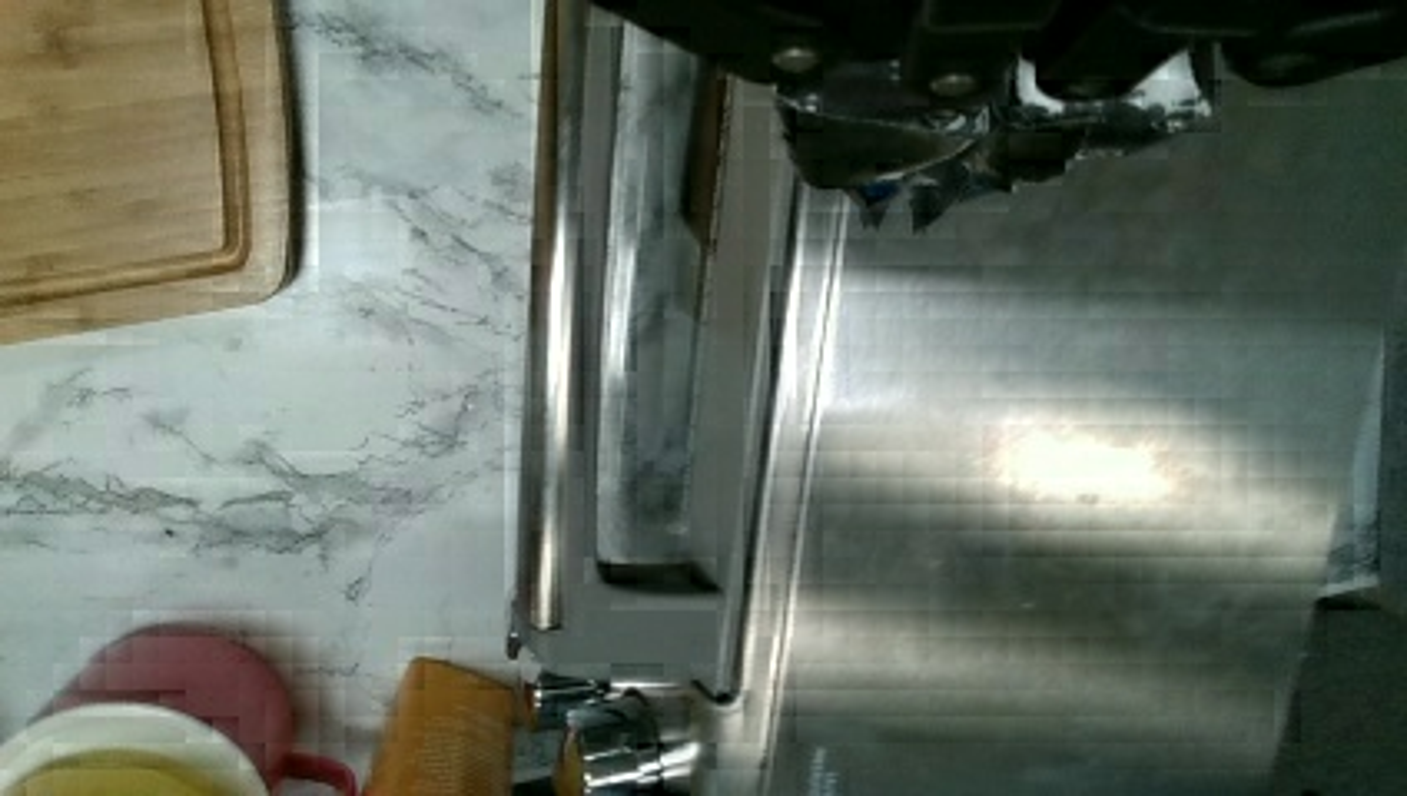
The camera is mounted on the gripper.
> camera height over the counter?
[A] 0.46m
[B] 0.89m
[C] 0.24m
[A]
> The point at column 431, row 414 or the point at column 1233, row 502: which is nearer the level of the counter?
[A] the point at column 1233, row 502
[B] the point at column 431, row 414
[B]
